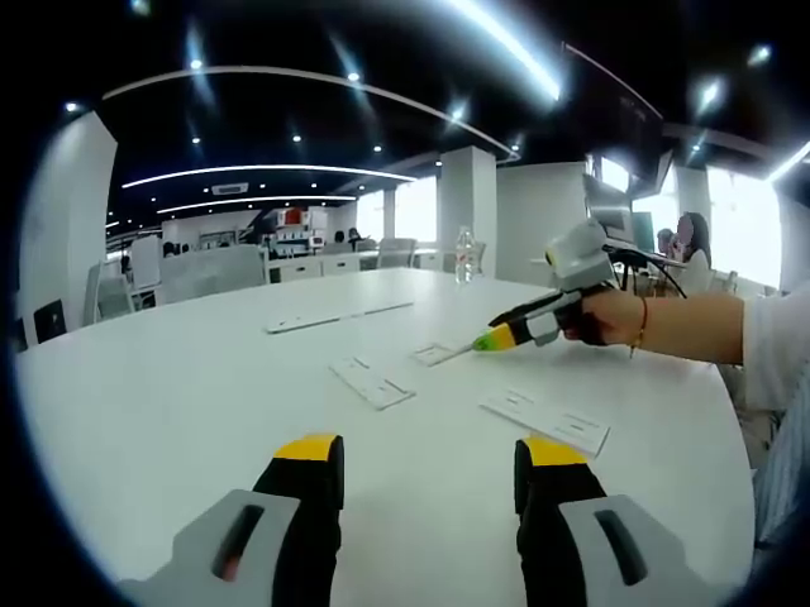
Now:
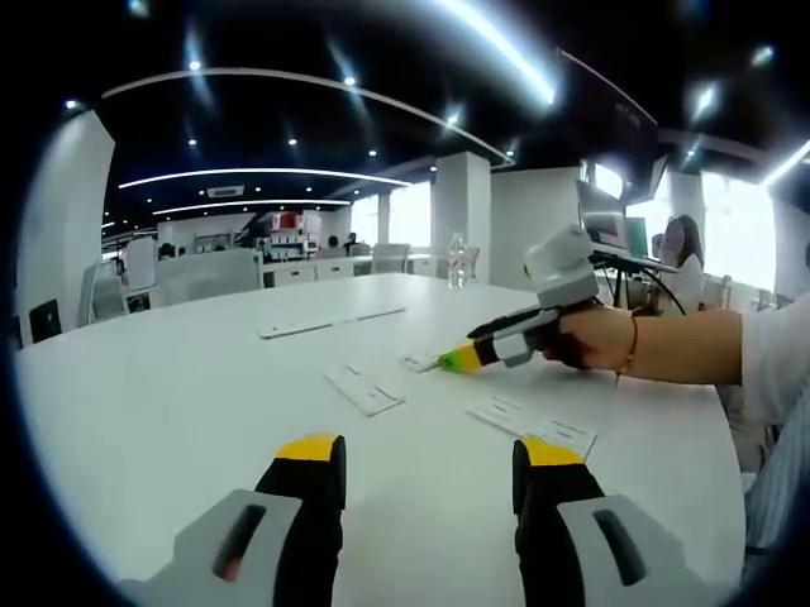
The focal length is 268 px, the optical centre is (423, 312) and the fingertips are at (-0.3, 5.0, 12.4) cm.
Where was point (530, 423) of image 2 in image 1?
[542, 416]
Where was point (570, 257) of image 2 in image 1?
[588, 245]
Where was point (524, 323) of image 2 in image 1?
[550, 305]
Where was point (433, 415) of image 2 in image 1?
[444, 408]
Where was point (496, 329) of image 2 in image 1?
[521, 314]
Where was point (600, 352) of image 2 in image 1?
[616, 329]
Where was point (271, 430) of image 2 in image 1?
[277, 426]
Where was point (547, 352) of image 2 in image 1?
[570, 332]
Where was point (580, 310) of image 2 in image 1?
[597, 292]
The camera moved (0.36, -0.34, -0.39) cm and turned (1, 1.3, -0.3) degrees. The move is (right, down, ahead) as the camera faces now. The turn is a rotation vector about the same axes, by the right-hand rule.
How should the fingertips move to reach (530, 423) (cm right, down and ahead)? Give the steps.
Match in image 1: (542, 416)
Lens distortion: too large to triangulate
Estimated depth ≈ 19.4 cm
Right of the camera ≈ 8.8 cm
Down from the camera ≈ 9.2 cm
Offset = (right, down, depth) - fingertips = (8.8, 9.2, 19.4) - (-0.3, 5.0, 12.4) = (9.1, 4.2, 7.0) cm
If I closed now, would that point be between the fingertips? no
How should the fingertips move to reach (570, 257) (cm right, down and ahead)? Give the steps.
Match in image 1: (588, 245)
Lens distortion: too large to triangulate
Estimated depth ≈ 22.1 cm
Right of the camera ≈ 13.7 cm
Down from the camera ≈ -5.2 cm
Offset = (right, down, depth) - fingertips = (13.7, -5.2, 22.1) - (-0.3, 5.0, 12.4) = (14.0, -10.2, 9.7) cm
If I closed now, would that point be between the fingertips? no
